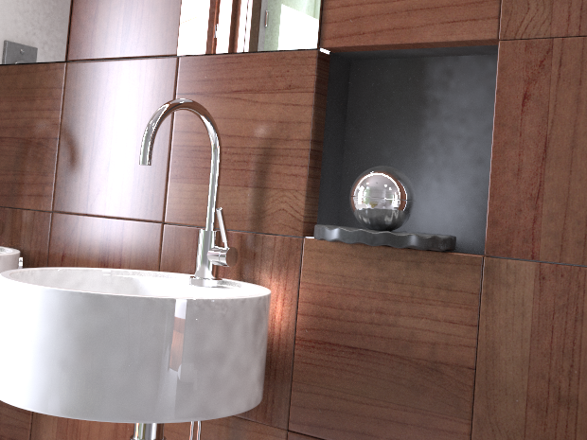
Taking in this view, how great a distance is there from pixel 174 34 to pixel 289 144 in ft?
1.16

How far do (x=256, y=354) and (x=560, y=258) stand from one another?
457 mm

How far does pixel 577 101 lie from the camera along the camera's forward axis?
45.4 inches

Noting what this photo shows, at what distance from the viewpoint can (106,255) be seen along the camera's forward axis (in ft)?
5.46

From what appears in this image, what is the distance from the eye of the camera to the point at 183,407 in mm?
1149

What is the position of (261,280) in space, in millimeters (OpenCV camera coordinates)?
(-54, 103, 1447)

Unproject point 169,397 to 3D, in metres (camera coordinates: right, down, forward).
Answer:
(-0.16, 0.24, 1.14)

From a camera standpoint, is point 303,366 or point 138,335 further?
point 303,366

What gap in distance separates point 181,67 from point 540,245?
0.76 metres

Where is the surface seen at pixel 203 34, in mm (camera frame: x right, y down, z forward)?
(-168, -344, 1540)

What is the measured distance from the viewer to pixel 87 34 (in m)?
1.72

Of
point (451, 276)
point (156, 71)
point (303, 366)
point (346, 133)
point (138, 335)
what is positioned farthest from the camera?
point (156, 71)

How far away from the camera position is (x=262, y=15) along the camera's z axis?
4.80ft

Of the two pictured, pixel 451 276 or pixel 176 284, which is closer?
pixel 451 276

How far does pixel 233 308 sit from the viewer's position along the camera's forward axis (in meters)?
1.19

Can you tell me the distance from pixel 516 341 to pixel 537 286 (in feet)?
0.27

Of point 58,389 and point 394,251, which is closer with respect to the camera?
point 58,389

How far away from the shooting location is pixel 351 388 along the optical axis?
134 centimetres

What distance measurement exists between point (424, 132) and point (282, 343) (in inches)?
16.8

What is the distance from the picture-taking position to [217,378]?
1.18 m

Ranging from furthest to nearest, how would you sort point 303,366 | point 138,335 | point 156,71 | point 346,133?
point 156,71, point 346,133, point 303,366, point 138,335

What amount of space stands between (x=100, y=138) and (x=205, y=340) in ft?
2.22

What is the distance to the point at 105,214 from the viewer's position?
167cm
